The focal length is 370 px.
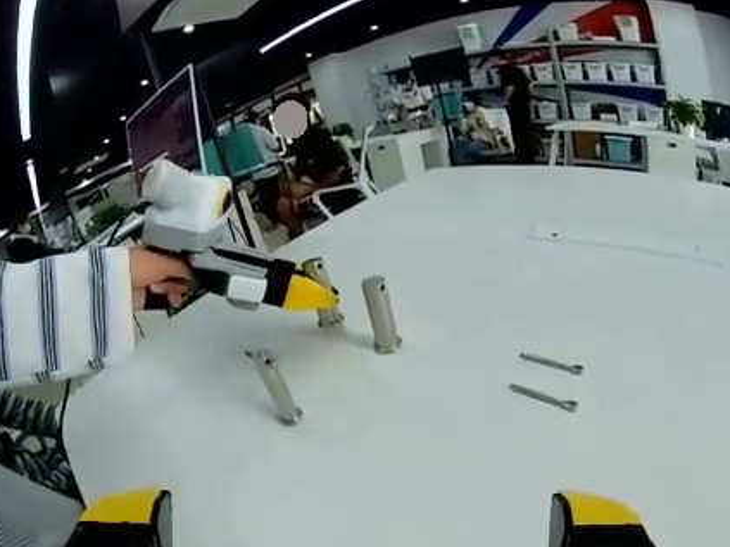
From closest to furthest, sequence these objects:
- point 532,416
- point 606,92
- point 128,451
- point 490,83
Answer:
1. point 532,416
2. point 128,451
3. point 606,92
4. point 490,83

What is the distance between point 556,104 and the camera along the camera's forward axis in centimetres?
434.8

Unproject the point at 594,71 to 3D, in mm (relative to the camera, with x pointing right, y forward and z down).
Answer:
(3117, 3717, -2915)

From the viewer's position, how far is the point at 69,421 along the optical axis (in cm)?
31.8

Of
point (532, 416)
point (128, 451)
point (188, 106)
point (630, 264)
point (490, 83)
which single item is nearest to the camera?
point (532, 416)

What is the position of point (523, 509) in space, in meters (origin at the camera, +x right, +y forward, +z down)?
(0.088, 0.152, 0.121)

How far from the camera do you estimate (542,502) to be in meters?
0.15

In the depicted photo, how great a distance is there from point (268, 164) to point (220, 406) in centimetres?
176.9

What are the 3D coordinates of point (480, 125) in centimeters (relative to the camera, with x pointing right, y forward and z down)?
(142.7, 413.8, -187.8)

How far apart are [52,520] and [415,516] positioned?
287 millimetres

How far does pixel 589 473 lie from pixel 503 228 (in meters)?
0.43

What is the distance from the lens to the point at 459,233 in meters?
0.55

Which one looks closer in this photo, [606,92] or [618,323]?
[618,323]

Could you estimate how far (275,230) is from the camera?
10.078 feet

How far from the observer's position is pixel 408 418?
23.7 centimetres

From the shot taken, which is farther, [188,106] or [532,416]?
[188,106]

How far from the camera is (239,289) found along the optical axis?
0.29 meters

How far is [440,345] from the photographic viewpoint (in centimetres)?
30.6

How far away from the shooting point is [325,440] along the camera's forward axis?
0.766ft

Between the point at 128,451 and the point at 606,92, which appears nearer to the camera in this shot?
the point at 128,451

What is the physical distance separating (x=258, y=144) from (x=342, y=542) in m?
1.95

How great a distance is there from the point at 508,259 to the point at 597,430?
27.5 cm

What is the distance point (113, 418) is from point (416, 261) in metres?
0.42
